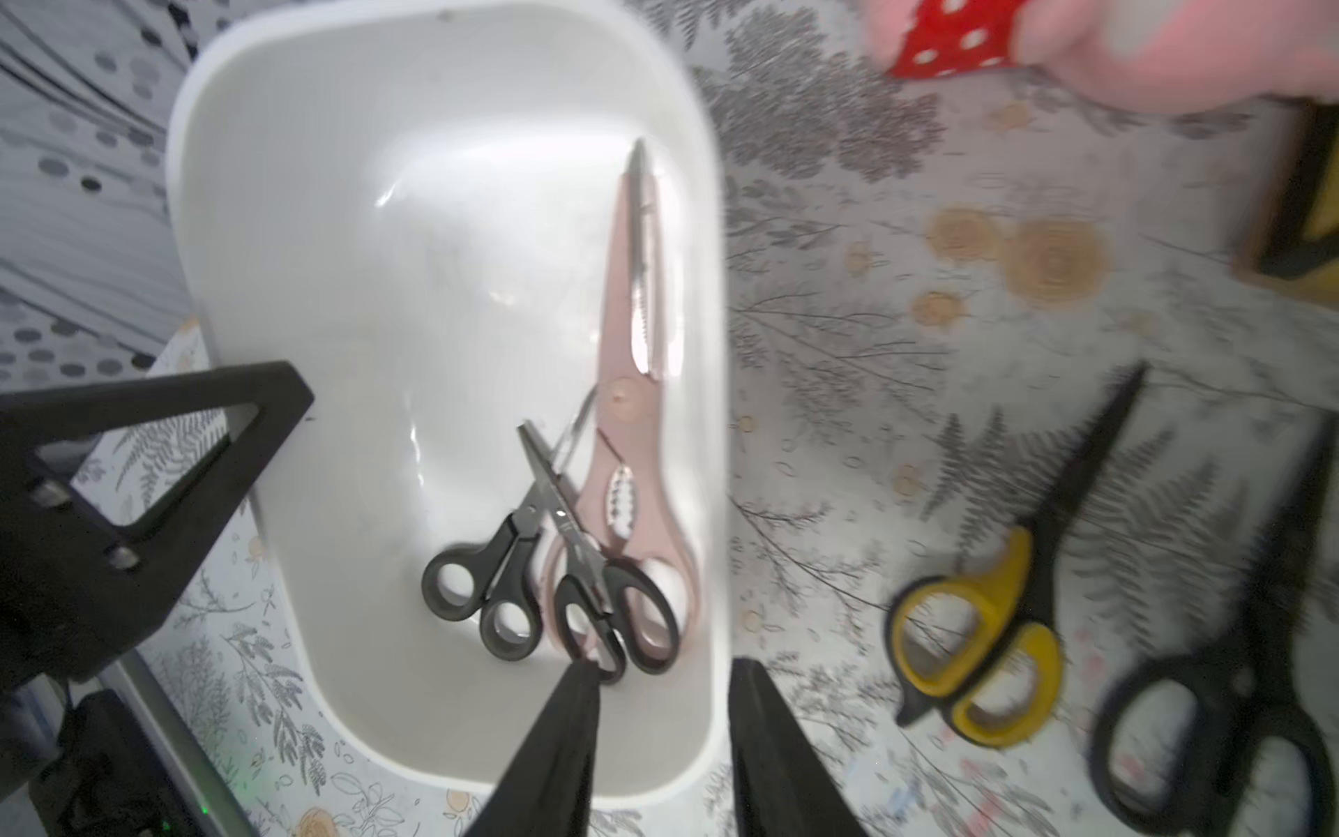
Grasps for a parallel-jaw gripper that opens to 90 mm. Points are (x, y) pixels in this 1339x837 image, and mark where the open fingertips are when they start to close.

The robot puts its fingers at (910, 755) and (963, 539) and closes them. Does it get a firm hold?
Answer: Yes

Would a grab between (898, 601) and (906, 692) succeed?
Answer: No

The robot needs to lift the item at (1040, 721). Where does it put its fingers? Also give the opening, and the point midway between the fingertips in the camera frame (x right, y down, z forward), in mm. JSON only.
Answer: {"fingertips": [[866, 591], [1085, 665]], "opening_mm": 85, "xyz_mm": [132, 84, 202]}

